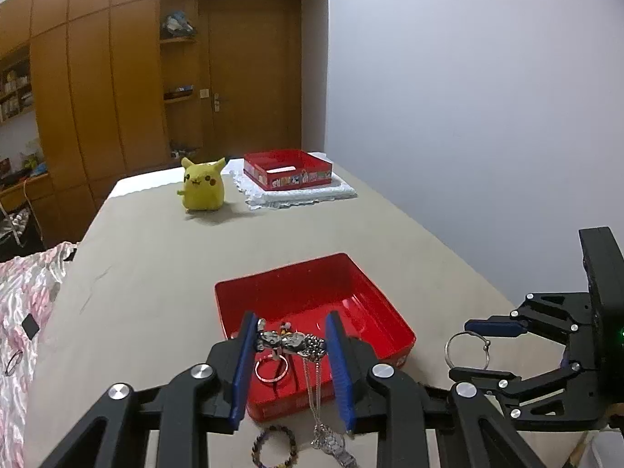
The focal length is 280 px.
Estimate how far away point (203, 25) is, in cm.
191.3
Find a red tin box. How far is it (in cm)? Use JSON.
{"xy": [300, 293], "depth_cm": 51.9}
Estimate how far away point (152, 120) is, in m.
1.778
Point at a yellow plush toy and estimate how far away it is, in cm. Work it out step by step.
Position in the image: (203, 191)
Edges: (183, 183), (223, 184)
Size in pixels = √((223 − 183)² + (184 − 183)²) = 40 px
Actual size ≈ 11.4 cm
Distance = focal length × actual size / size in pixels = 280 × 11.4 / 40 = 79.8 cm
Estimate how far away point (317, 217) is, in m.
0.783
